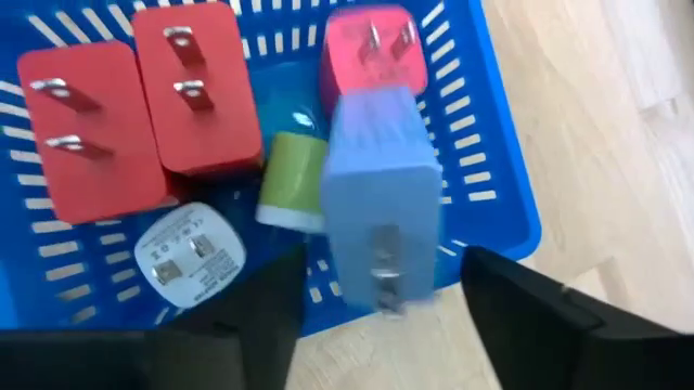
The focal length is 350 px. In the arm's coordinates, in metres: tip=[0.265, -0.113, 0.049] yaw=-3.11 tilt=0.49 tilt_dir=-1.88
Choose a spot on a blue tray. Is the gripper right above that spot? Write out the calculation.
Blue tray: at (73, 285)
Spot straight below the gripper: (352, 248)
Offset right in the image ≈ -0.093 m
Offset up in the image ≈ -0.009 m
Image right, in the arm's axes = (cos(yaw), sin(yaw)) = (cos(-3.11), sin(-3.11)) = (-1.000, -0.032)
Image up, in the arm's axes = (-sin(yaw), cos(yaw)) = (0.032, -1.000)
Move = offset right * image right + offset up * image up = -0.093 * (-1.000, -0.032) + (-0.009) * (0.032, -1.000) = (0.093, 0.012) m
New position = tip + move = (0.265, -0.113) + (0.093, 0.012) = (0.358, -0.101) m
Length of the move = sqrt(0.093^2 + 0.012^2) = 0.094 m
Lined up (within 0.02 m)? 0.094 >= 0.02, so no
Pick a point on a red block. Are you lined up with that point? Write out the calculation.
Red block: at (208, 134)
Spot straight below the gripper: (352, 248)
Offset right in the image ≈ -0.052 m
Offset up in the image ≈ 0.035 m
Image right, in the arm's axes = (cos(yaw), sin(yaw)) = (cos(-3.11), sin(-3.11)) = (-1.000, -0.032)
Image up, in the arm's axes = (-sin(yaw), cos(yaw)) = (0.032, -1.000)
Move = offset right * image right + offset up * image up = -0.052 * (-1.000, -0.032) + 0.035 * (0.032, -1.000) = (0.053, -0.033) m
New position = tip + move = (0.265, -0.113) + (0.053, -0.033) = (0.318, -0.146) m
Length of the move = sqrt(0.053^2 + (-0.033)^2) = 0.062 m
Lined up (within 0.02 m)? 0.062 >= 0.02, so no
